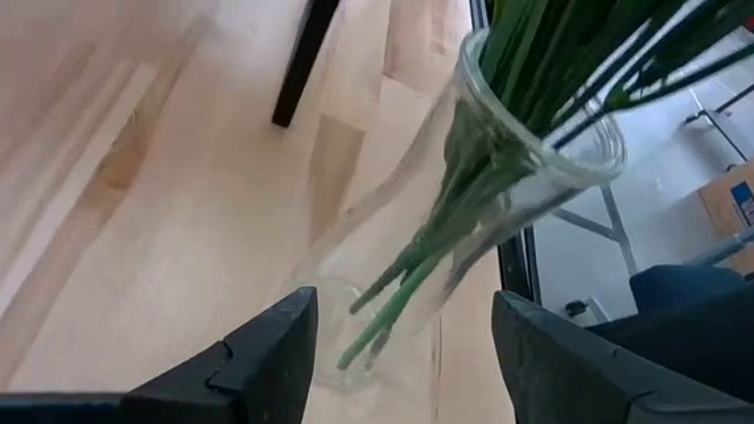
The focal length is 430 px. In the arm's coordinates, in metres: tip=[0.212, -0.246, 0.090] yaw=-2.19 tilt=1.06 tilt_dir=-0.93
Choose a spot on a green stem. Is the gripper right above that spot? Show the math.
Green stem: pixel (357, 346)
Where the gripper would land: (290, 401)
Gap right in the image ~ 0.027 m
Gap up in the image ~ 0.026 m
Image right, in the arm's axes = (cos(yaw), sin(yaw)) = (cos(-2.19), sin(-2.19)) = (-0.580, -0.814)
Image up, in the arm's axes = (-sin(yaw), cos(yaw)) = (0.814, -0.580)
Move = gap right * image right + gap up * image up = 0.027 * (-0.580, -0.814) + 0.026 * (0.814, -0.580) = (0.006, -0.037) m
Target = tip + move = (0.212, -0.246) + (0.006, -0.037) = (0.218, -0.283) m
Distance to move = sqrt(0.006**2 + (-0.037)**2) = 0.037 m
Lined up (within 0.02 m)? 0.037 >= 0.02, so no
